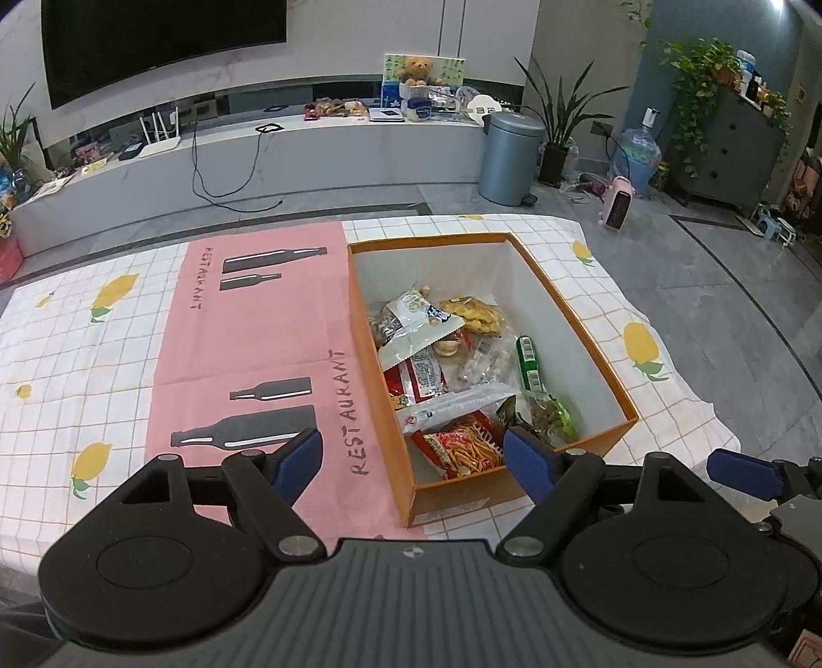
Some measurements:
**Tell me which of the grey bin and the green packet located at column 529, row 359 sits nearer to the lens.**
green packet

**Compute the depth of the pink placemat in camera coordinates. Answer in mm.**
445

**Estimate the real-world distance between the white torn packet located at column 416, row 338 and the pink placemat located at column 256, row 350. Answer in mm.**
203

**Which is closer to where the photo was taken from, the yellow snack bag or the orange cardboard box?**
orange cardboard box

